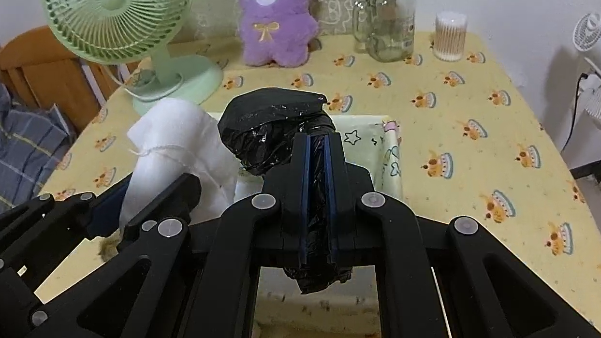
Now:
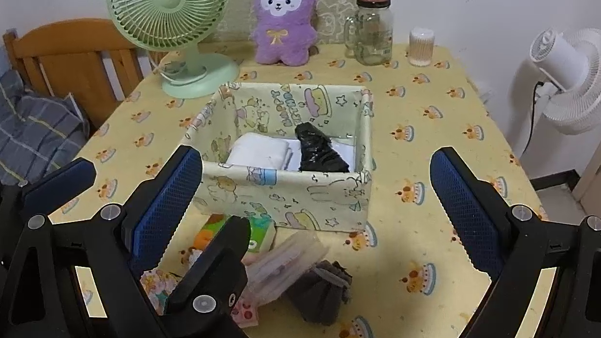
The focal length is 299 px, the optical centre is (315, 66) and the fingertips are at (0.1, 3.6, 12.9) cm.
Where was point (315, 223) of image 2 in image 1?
[317, 328]
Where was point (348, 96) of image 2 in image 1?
[363, 131]
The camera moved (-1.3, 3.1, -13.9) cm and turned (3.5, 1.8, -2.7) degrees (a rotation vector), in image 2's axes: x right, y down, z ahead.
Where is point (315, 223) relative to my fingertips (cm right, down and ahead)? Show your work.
Match in image 1: (317, 328)
Lens distortion: too large to triangulate
Depth ≈ 27.8 cm
Right of the camera ≈ 0.0 cm
Down from the camera ≈ 16.2 cm
From the fingertips = (right, down, depth) − fingertips = (0.0, 16.2, 27.8) − (0.1, 3.6, 12.9) = (-0.1, 12.6, 14.9) cm
If I closed now, would that point be between the fingertips? no
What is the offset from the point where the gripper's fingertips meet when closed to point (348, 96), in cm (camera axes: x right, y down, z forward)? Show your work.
Match in image 1: (363, 131)
Lens distortion: small
Without the rotation = (363, 131) rotated by (-3.5, -1.8, 2.7) degrees = (351, 152)
Disparity in y = 152 − 96 = 56 px
Pixels from centre = 152 − 66 = 86 px
Depth = (focal length × move down − pixels from centre × move ahead) / disparity = (299 × 3.1 − 86 × (-13.9)) / 56 = (926.9 − (-1195.4)) / 56 = 2122.3 / 56 = 37.9 cm
Right of the camera = (x − centre x) × depth / focal length = (348 − 315) × 37.9 / 299 = 4.2 cm
Down from the camera = (y − centre y) × depth / focal length = (96 − 66) × 37.9 / 299 = 3.8 cm
From the fingertips = (right, down, depth) − fingertips = (4.2, 3.8, 37.9) − (0.1, 3.6, 12.9) = (4.1, 0.2, 25.0) cm
If I closed now, would that point be between the fingertips? no
